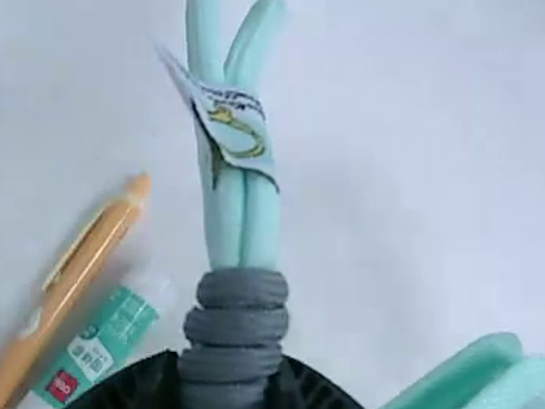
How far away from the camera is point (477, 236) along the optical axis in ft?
1.047

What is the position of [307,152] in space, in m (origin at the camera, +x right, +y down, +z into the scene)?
(0.015, -0.023, 0.309)

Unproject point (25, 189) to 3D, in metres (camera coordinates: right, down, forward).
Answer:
(-0.101, -0.006, 0.283)

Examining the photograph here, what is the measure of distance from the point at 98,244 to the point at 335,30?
145 mm

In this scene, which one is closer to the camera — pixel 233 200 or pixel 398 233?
pixel 233 200

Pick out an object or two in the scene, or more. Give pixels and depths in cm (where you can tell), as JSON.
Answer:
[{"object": "pouch cord", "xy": [229, 219]}, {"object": "little tag", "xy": [229, 120], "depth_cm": 14.7}]

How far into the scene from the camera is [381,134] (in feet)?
1.052

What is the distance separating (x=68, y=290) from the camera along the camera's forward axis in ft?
0.925

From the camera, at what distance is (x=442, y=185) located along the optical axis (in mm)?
321

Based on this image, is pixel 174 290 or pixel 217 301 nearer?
pixel 217 301

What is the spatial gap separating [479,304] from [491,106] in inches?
3.73

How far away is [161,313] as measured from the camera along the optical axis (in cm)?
28.3

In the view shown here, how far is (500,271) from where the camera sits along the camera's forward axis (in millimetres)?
318

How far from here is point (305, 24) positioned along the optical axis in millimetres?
326

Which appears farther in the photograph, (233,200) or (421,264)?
(421,264)

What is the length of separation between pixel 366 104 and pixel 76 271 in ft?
0.486

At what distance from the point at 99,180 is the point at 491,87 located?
7.39 inches

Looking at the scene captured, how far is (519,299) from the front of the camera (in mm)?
316
